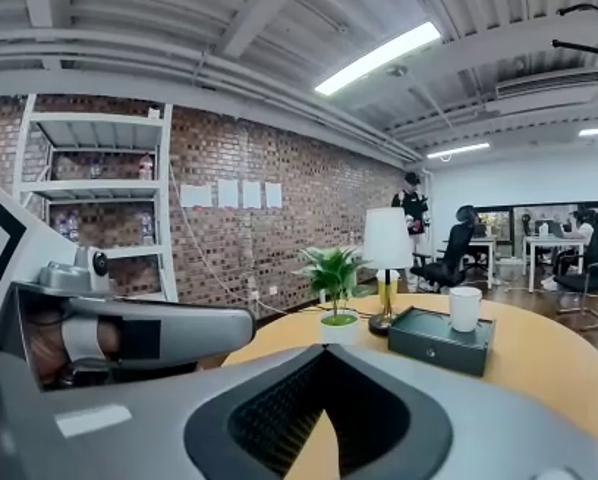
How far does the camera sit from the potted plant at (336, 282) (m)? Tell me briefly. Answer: Maybe 0.51m.
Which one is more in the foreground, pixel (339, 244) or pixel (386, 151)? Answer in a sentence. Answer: It looks like pixel (339, 244) is nearer.
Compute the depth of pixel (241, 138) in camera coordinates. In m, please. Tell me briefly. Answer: About 2.33m.
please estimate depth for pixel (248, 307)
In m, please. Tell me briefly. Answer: 2.40m, roughly.
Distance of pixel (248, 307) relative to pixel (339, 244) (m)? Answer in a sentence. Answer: The distance is about 1.59m.
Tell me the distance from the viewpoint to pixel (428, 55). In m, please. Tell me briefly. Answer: Close to 1.68m.
